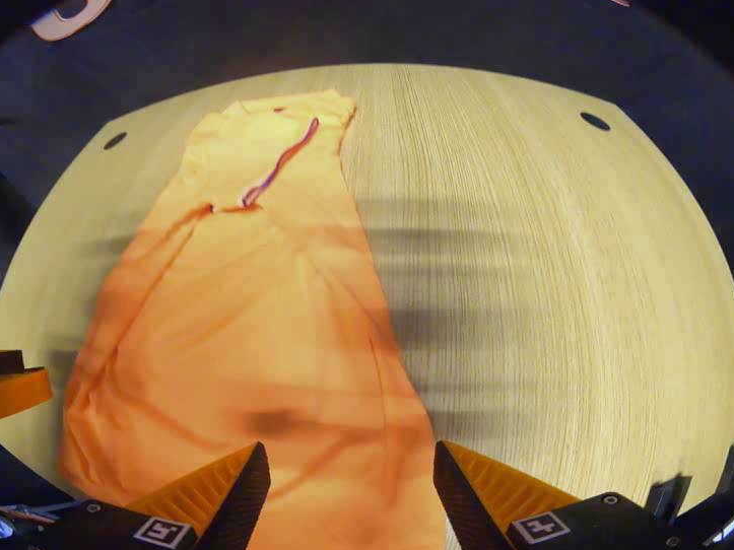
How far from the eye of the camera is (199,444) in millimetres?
170

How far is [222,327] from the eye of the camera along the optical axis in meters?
0.216

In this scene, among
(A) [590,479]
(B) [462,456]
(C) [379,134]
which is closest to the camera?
(B) [462,456]

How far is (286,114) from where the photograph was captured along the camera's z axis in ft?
1.175

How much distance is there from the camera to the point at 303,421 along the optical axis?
183 millimetres

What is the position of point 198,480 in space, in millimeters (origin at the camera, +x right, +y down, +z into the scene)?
(-64, 87, 88)

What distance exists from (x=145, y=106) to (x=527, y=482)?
87.0 centimetres

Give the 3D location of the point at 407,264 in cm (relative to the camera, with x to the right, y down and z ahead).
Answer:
(3.1, -1.0, 25.1)

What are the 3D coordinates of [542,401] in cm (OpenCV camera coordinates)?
(12.6, 9.4, 18.8)

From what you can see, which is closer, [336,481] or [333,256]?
[336,481]

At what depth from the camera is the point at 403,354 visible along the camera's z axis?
215 millimetres

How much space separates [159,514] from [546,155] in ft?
1.486

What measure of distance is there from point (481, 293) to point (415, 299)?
0.167 ft

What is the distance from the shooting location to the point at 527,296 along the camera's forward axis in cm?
22.9

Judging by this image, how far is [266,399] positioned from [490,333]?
163 mm

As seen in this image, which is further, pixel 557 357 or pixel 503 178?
pixel 503 178

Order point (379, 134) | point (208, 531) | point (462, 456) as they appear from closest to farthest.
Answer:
point (208, 531)
point (462, 456)
point (379, 134)

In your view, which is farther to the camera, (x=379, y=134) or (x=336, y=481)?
(x=379, y=134)

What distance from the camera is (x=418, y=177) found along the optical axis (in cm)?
30.1

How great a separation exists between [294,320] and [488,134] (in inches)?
12.78

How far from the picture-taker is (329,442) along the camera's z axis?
0.177 meters

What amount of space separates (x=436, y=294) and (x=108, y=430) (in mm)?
289

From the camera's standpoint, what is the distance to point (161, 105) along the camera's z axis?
49.6cm
